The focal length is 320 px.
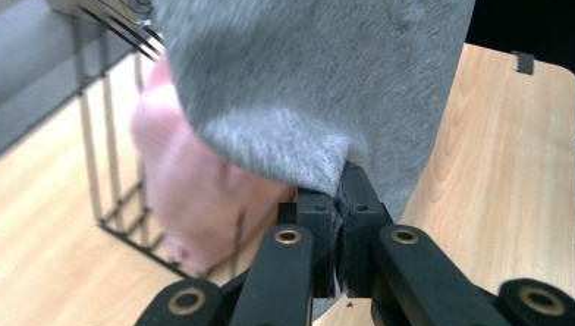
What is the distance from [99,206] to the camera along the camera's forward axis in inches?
13.14

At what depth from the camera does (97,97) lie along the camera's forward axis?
0.431 meters

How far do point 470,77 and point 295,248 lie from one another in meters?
0.465

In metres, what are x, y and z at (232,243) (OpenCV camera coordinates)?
(-0.045, 0.066, 0.263)

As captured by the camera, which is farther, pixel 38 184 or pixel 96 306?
pixel 38 184

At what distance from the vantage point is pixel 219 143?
0.088 metres

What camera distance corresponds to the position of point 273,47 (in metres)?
0.083

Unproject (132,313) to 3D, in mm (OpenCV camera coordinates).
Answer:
(-133, 129, 272)

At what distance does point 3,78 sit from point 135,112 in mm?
1657

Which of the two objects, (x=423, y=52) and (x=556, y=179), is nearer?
(x=423, y=52)

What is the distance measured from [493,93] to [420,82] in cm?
35.2

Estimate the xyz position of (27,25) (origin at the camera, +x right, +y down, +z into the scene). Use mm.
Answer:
(-1275, -672, 1586)

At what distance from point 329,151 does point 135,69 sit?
1.493 ft

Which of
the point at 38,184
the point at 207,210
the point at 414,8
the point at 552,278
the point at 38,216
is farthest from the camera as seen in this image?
the point at 38,184

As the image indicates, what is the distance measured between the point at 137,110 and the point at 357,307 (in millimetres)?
228

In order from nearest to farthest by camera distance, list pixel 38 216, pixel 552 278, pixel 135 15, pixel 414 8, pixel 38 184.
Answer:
pixel 414 8 < pixel 552 278 < pixel 38 216 < pixel 38 184 < pixel 135 15

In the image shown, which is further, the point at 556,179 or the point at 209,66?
the point at 556,179

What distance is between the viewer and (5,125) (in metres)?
1.211

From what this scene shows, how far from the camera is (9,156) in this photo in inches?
14.85

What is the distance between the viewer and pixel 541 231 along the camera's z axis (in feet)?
0.991

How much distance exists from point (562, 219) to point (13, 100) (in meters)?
1.710

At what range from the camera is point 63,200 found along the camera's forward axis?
0.339 meters

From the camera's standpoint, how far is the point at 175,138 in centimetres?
16.8
